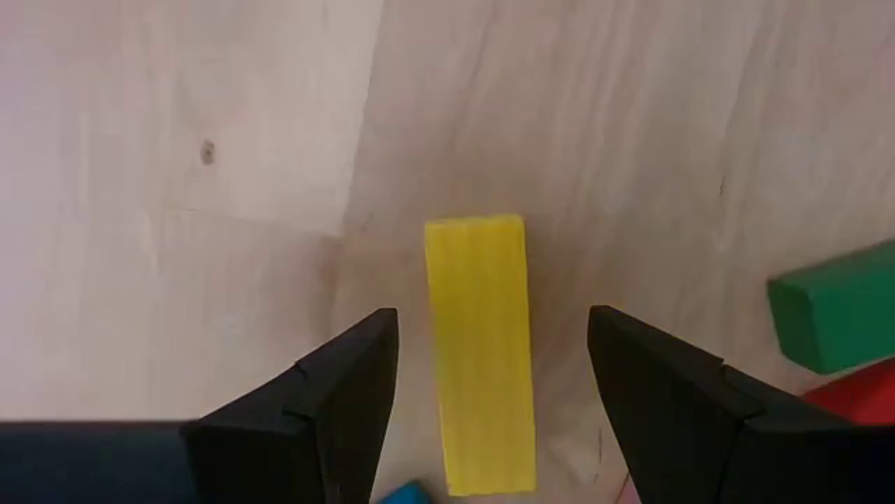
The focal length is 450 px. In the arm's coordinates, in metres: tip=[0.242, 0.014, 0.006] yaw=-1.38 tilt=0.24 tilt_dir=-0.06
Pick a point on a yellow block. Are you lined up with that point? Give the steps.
Yellow block: at (481, 352)
Where the gripper would land: (493, 335)
Gap right in the picture ≈ -0.003 m
Gap up in the picture ≈ -0.004 m
Picture right, in the arm's axes = (cos(yaw), sin(yaw)) = (cos(-1.38), sin(-1.38)) = (0.190, -0.982)
Picture up, in the arm's axes = (-sin(yaw), cos(yaw)) = (0.982, 0.190)
Move = gap right × picture right + gap up × picture up = -0.003 × (0.190, -0.982) + (-0.004) × (0.982, 0.190) = (-0.004, 0.002) m
Goal = tip + move = (0.242, 0.014) + (-0.004, 0.002) = (0.238, 0.016) m
Length of the move = √((-0.004)² + 0.002²) = 0.004 m
Lined up (within 0.02 m)? 0.004 < 0.02, so yes
